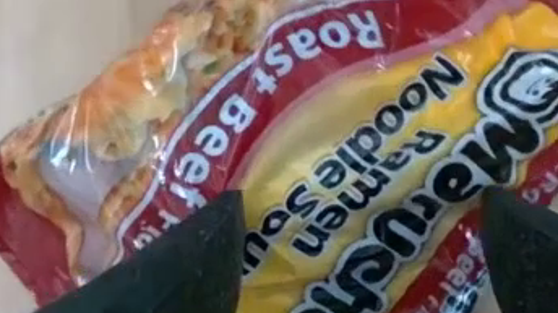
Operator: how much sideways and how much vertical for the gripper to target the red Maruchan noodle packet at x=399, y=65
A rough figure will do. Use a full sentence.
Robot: The planar move that aligns the end effector with the red Maruchan noodle packet is 0.01m right and 0.03m up.
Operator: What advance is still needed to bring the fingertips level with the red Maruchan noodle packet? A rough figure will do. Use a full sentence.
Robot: To be level with the red Maruchan noodle packet, the gripper must still advance 0.01m.
